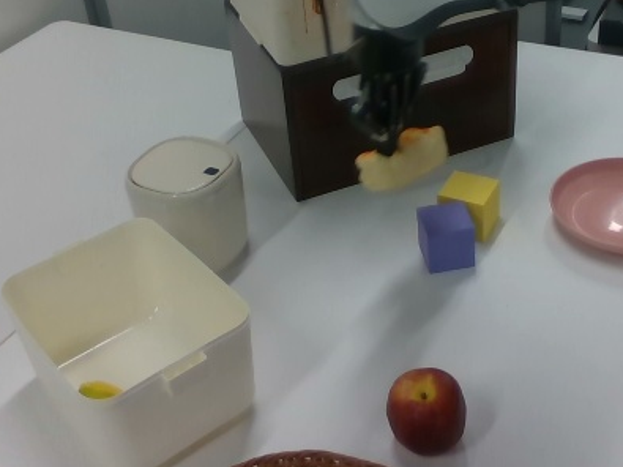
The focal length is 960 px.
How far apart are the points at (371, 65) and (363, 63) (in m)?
0.01
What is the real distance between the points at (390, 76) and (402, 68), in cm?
3.2
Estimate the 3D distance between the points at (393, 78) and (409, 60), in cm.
4.2
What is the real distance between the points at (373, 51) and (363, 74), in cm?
3.4
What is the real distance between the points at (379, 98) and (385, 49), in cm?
6.5
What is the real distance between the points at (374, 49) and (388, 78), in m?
0.05
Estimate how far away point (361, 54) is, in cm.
99.1
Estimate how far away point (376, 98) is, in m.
1.01
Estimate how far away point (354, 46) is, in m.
1.00
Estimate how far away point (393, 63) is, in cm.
98.3
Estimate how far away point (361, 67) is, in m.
1.00
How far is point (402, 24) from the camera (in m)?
0.81
